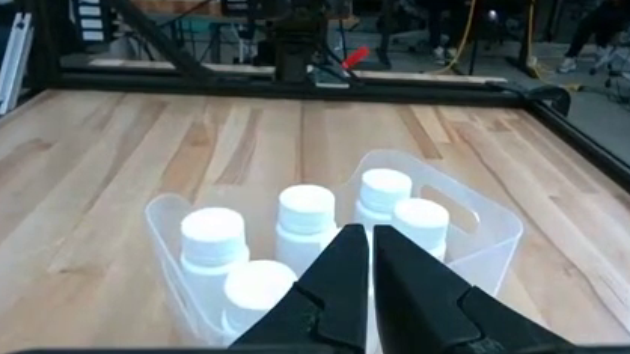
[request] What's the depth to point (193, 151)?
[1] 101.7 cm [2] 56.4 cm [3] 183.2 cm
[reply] 2
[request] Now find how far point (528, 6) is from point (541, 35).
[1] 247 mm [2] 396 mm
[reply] 2
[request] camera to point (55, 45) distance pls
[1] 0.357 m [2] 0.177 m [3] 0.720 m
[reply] 3
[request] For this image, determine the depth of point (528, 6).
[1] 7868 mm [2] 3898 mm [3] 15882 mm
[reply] 2
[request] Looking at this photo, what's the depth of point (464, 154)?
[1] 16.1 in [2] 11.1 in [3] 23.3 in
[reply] 3
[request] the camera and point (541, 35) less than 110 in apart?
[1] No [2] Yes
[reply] 1
